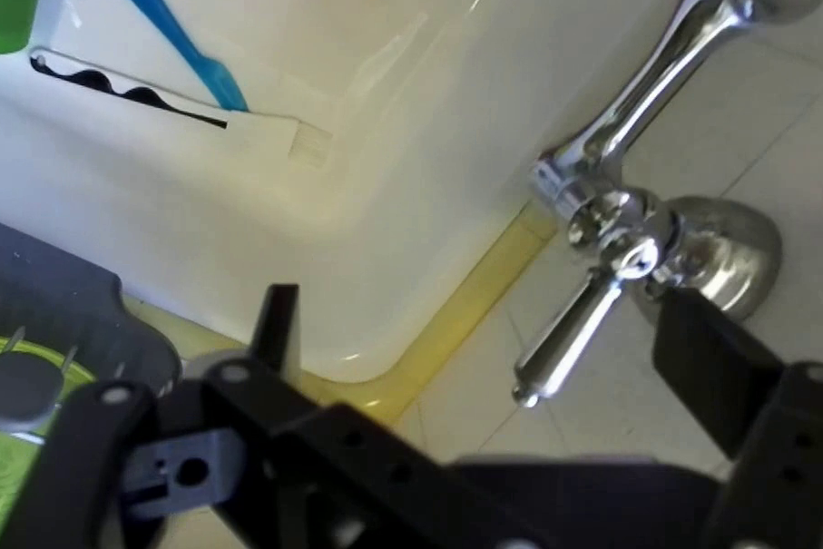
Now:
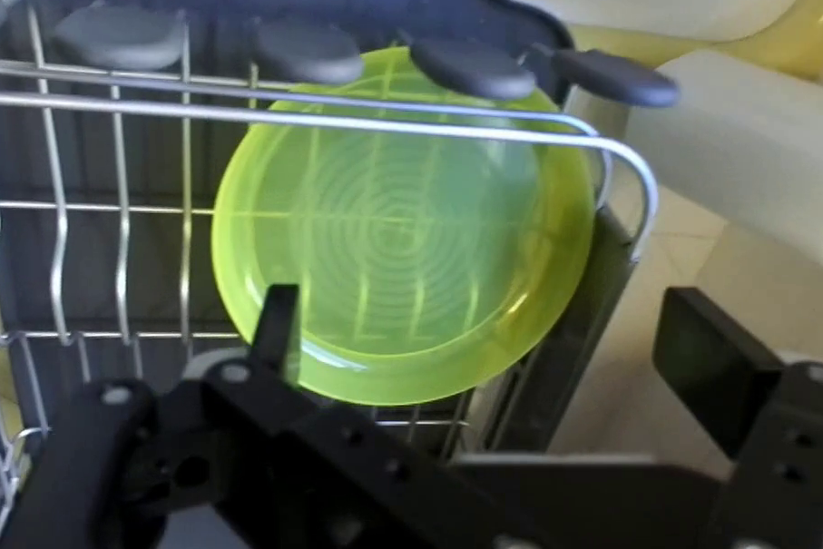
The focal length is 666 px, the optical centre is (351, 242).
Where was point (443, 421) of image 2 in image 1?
out of view
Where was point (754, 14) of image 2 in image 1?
[355, 373]
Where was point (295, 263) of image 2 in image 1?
out of view
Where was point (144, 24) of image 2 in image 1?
out of view
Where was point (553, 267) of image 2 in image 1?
hidden
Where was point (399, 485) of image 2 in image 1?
on the gripper
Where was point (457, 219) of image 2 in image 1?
hidden
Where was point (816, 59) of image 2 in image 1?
[386, 421]
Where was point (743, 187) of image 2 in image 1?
hidden
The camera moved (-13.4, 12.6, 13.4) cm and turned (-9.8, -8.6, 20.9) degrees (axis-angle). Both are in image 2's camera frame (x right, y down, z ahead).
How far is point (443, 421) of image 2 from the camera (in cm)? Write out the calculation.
Same point in image 1: out of view, so can't triangulate
Estimated depth ≈ 48.0 cm
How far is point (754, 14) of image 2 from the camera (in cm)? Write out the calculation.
Same point in image 1: (355, 373)
Lens distortion: small
Corrected for the turn = (355, 373) rotated by (9.8, 8.6, -20.9) degrees = (479, 233)
Parallax in x = 479 - 754 = -275 px
Pixels from centre = 479 - 351 = 128 px
Depth = (focal length * move right - pixels from centre * move ahead) / parallax = (666 * (-13.4) - 128 * 13.4) / (-275) = (-8924.4 - 1715.2) / (-275) = -10639.6 / (-275) = 38.7 cm
